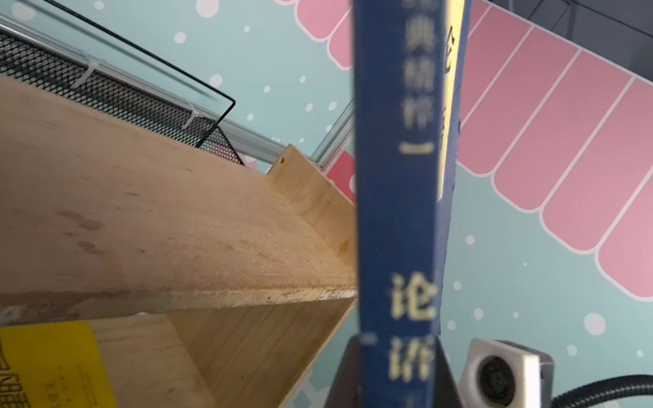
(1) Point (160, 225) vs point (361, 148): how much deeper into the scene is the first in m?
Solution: approx. 0.234 metres
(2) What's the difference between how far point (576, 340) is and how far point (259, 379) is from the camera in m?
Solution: approx. 0.106 metres
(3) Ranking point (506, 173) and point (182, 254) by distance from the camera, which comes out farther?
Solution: point (506, 173)
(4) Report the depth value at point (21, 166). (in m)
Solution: approx. 0.239 metres
